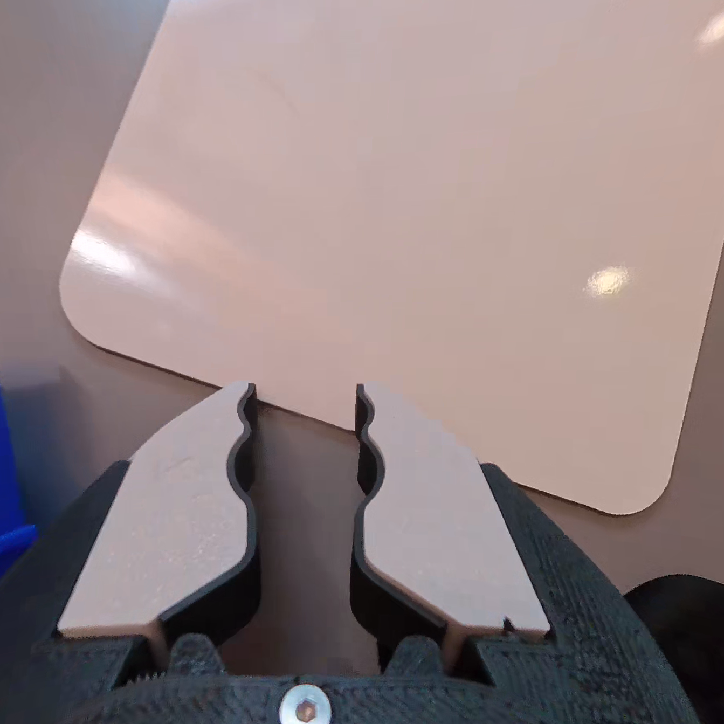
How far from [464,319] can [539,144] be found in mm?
77

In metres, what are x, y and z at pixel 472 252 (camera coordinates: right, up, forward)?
(0.040, 0.039, 0.176)

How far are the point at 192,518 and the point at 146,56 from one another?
166 millimetres

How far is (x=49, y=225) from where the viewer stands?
14.0 centimetres

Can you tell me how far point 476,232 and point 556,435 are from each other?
0.082 meters

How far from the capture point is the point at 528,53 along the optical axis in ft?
0.647

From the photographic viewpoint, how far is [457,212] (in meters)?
0.177

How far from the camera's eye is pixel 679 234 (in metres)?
0.200

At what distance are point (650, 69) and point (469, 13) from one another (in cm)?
7.9

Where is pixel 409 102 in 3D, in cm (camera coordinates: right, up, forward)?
(1.6, 9.5, 18.1)

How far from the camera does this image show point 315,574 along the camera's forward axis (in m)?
0.140

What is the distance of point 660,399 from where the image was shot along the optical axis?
0.184 m

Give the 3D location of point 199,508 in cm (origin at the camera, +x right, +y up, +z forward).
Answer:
(-3.1, -2.8, 7.6)

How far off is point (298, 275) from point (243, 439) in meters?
0.078

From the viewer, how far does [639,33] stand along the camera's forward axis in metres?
0.212

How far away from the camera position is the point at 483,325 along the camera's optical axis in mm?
171

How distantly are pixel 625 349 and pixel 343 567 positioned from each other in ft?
0.447

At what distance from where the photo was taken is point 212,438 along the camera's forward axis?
9.5 centimetres
